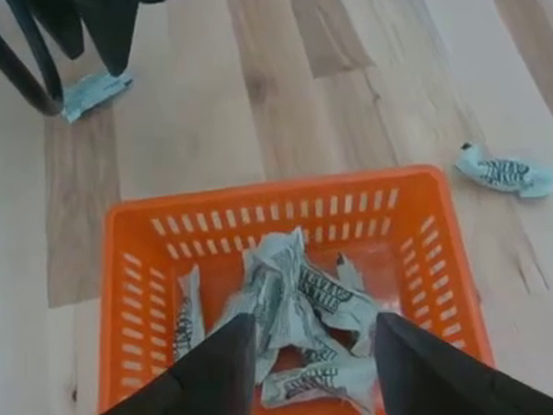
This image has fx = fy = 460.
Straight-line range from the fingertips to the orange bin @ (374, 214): 131 mm.
